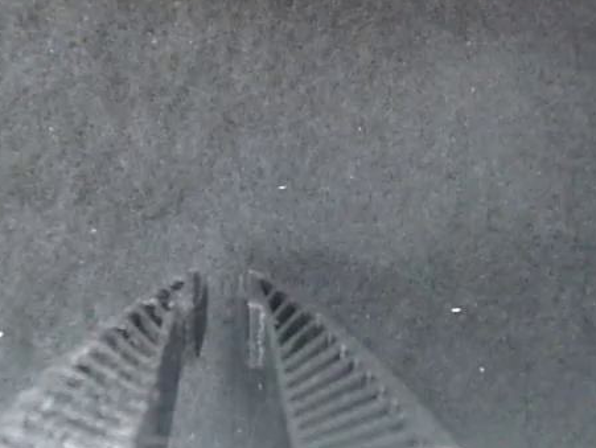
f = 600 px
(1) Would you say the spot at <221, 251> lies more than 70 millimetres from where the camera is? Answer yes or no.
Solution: Yes
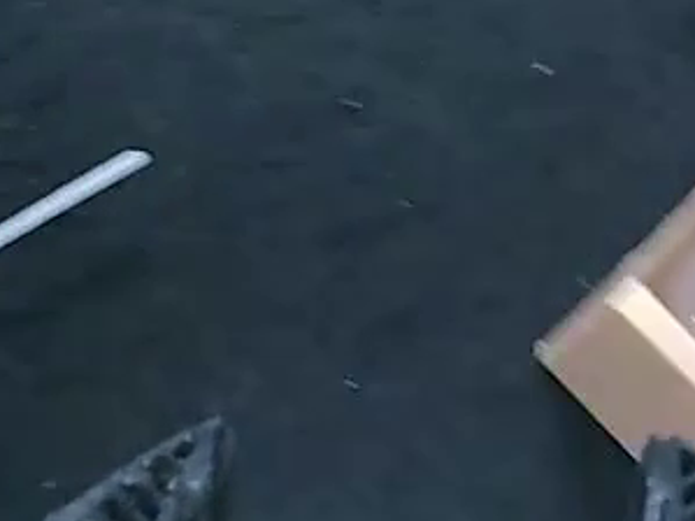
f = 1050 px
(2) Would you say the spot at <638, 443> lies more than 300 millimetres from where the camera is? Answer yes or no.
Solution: No
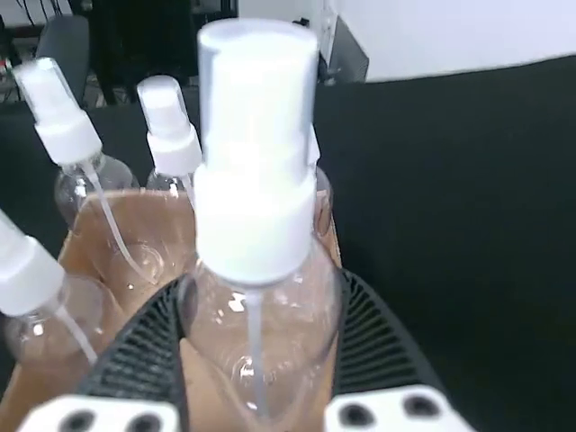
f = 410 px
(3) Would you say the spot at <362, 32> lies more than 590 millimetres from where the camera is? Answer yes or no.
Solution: Yes
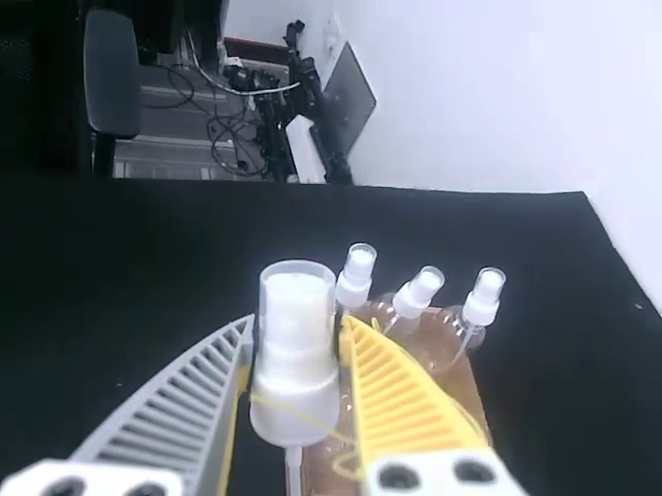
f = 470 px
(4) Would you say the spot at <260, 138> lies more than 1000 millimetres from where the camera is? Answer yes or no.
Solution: Yes
